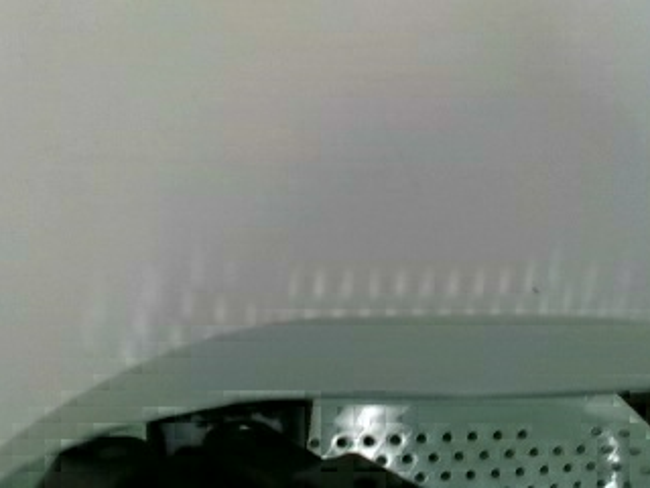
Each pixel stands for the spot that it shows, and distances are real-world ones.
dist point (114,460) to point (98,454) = 0.004 meters
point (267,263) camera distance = 0.186 meters
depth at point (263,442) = 0.101 meters
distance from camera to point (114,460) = 0.095 meters
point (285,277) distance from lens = 0.186 meters
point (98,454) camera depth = 0.097 meters
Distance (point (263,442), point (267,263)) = 0.090 meters
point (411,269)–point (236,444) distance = 0.094 meters
